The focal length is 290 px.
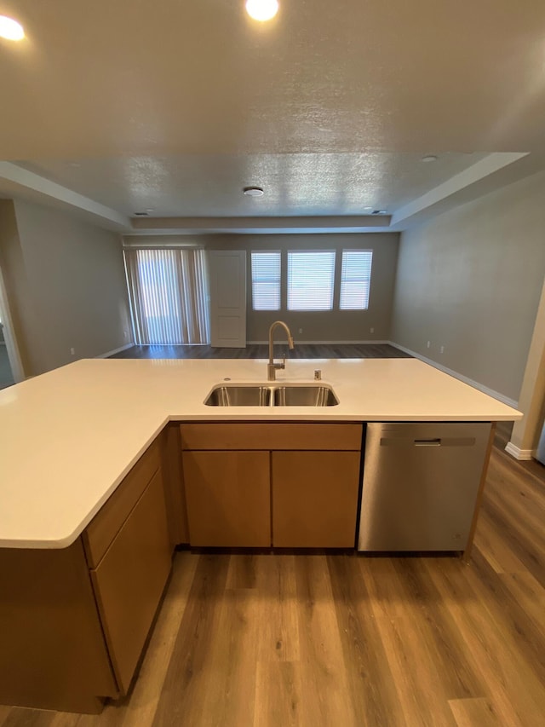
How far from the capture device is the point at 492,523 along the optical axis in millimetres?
1837

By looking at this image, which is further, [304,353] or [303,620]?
[304,353]

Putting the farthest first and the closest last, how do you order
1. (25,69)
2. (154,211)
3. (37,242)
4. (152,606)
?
(154,211)
(37,242)
(25,69)
(152,606)

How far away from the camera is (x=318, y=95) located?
1648mm

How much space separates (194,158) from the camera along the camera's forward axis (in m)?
3.11

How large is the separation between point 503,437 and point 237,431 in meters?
2.87

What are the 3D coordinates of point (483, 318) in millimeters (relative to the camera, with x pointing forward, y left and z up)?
(3961, -2846, 609)

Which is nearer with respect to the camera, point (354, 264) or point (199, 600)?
point (199, 600)

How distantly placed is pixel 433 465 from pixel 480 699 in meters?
0.80

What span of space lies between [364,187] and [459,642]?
457 cm

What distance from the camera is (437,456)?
138 centimetres

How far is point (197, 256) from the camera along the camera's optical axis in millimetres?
6645

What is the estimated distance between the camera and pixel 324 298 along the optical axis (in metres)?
6.95

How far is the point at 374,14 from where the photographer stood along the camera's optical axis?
117 centimetres

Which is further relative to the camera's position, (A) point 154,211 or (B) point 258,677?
(A) point 154,211

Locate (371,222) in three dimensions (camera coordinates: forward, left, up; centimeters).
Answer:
(586, -198, 280)

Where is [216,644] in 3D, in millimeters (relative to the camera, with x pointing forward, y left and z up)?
(1215, 231, -1164)

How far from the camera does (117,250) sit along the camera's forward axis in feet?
21.2

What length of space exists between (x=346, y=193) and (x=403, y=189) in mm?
789

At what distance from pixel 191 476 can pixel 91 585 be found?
2.00ft

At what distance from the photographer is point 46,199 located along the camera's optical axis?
4004mm

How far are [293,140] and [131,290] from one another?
580 centimetres

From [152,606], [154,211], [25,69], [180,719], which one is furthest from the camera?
[154,211]
